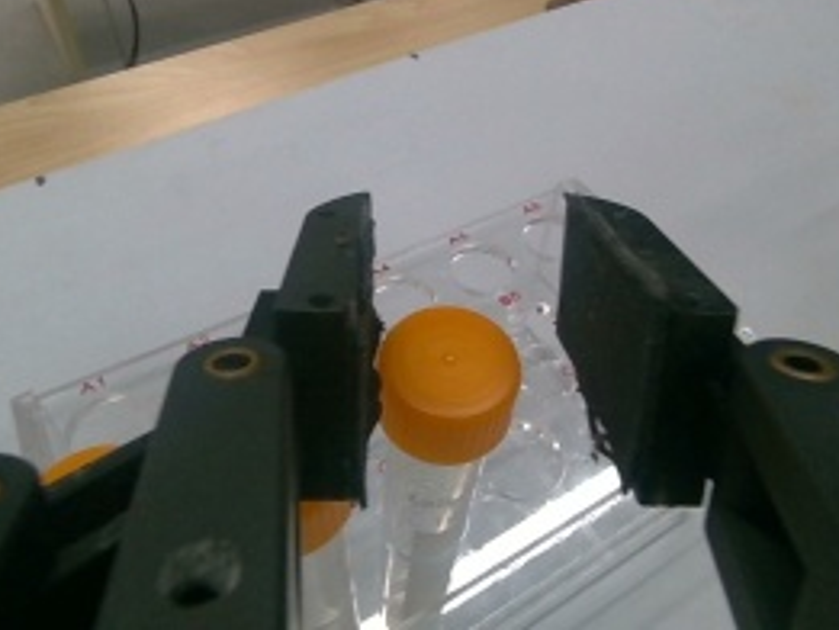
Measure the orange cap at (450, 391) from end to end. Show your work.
Physical size ≈ 2.0 cm
Edge pixels: (450, 306), (450, 464)
Apparent size = 464 - 306 = 158 px
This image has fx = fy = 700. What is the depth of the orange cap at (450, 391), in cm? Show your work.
Depth = focal length · physical size / apparent size = 700 · 2.0 / 158 = 8.9 cm
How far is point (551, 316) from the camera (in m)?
0.172
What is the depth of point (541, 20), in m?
0.418
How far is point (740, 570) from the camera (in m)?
0.069
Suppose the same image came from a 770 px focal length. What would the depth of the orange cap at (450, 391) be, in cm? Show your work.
Depth = focal length · physical size / apparent size = 770 · 2.0 / 158 = 9.7 cm
